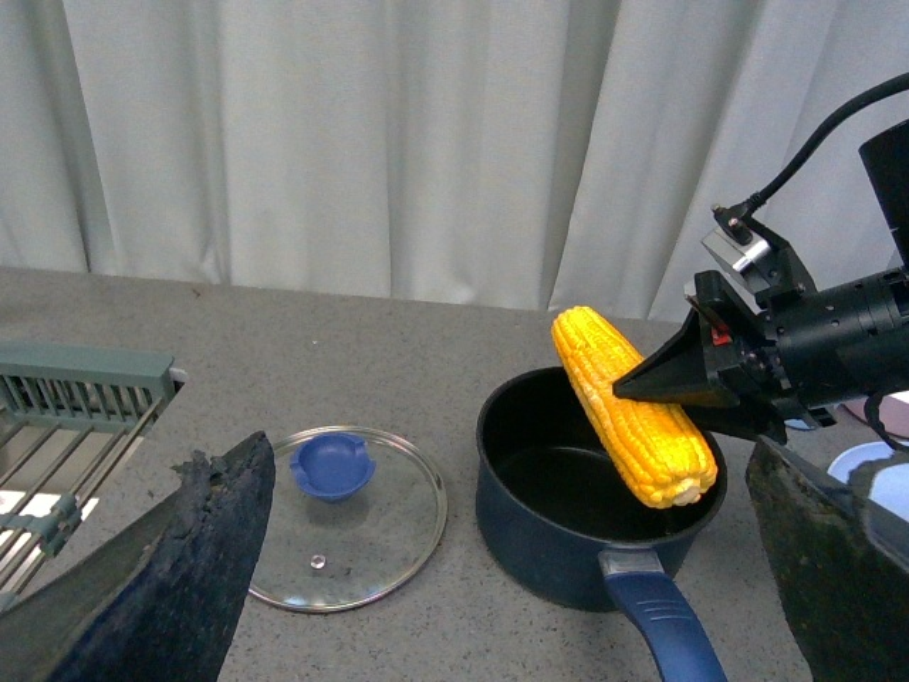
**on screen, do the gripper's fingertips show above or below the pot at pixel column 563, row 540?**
above

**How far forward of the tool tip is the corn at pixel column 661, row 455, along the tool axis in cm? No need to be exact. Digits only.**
15

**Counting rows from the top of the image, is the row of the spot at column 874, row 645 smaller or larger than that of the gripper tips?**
larger

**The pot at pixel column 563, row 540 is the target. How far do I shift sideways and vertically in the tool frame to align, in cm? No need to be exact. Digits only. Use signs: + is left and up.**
-5, -20

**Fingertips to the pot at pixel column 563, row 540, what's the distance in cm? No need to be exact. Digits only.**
26

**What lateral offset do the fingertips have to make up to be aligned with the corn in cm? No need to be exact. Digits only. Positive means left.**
-10

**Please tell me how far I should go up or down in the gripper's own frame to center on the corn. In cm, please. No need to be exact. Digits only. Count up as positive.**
-13

